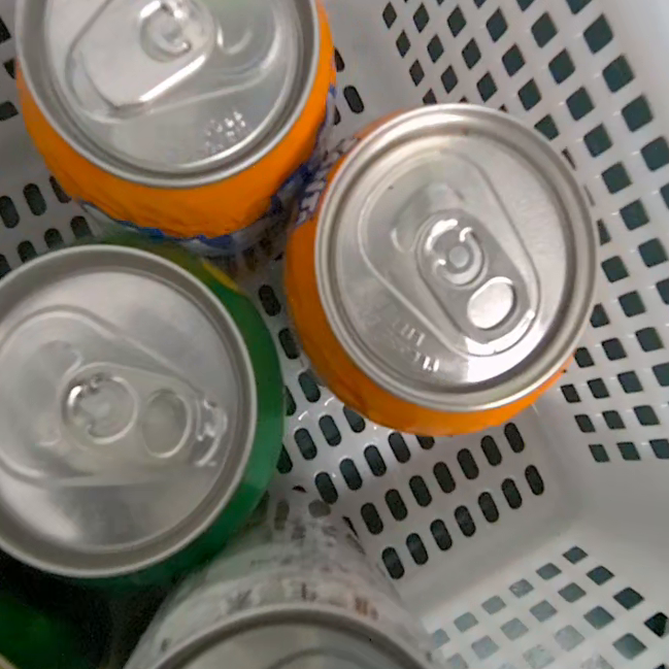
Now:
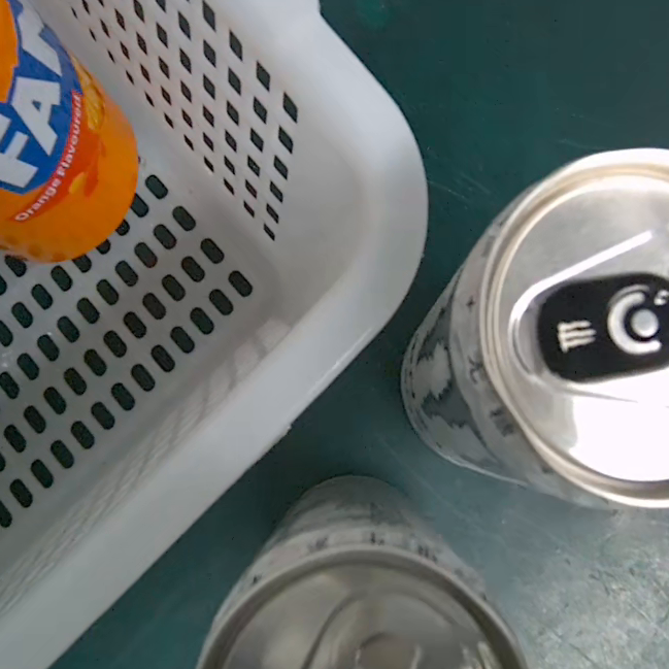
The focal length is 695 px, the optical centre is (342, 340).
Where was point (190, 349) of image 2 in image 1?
[465, 532]
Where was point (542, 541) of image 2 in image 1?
out of view
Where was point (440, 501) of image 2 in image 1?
out of view
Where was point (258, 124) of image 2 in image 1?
out of view
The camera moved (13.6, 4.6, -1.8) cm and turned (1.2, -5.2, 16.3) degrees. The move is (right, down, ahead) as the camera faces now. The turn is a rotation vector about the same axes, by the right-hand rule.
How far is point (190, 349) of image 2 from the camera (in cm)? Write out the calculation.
In image 1: (465, 532)
Lens distortion: small, but non-square pixels can throw off triangulation
Estimated depth: about 25.2 cm
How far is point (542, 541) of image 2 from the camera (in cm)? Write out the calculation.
In image 1: out of view, so can't triangulate
Estimated depth: about 24.7 cm
